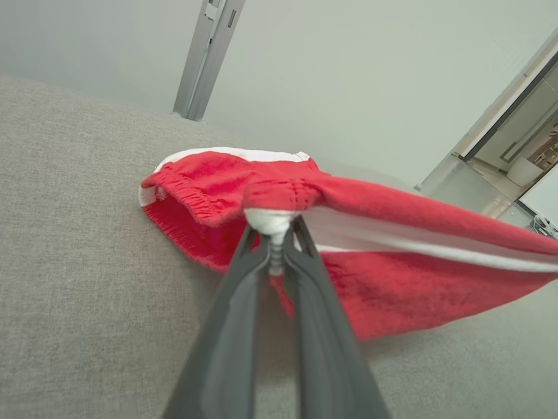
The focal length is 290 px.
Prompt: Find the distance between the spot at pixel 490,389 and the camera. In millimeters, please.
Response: 291

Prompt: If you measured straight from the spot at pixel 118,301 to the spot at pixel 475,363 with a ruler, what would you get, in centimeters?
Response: 35.1

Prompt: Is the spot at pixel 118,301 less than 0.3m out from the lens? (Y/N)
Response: Y.

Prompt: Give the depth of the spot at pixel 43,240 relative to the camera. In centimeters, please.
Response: 17.4

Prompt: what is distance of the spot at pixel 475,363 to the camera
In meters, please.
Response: 0.306

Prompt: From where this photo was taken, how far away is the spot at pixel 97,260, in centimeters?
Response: 18.2

